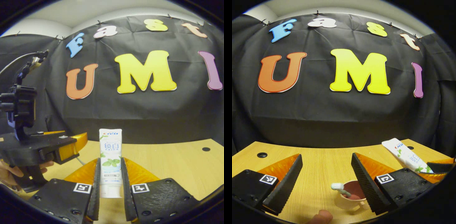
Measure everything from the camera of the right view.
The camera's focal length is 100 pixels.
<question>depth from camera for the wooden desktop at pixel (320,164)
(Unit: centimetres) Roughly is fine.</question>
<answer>33 cm</answer>
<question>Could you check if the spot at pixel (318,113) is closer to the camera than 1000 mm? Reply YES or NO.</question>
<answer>YES</answer>
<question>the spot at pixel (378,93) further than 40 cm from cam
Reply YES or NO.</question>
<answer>YES</answer>
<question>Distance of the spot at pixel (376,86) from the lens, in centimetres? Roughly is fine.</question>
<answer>52 cm</answer>
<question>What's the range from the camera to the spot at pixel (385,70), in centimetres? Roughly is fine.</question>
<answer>53 cm</answer>
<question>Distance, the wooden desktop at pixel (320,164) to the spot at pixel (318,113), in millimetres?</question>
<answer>267 mm</answer>
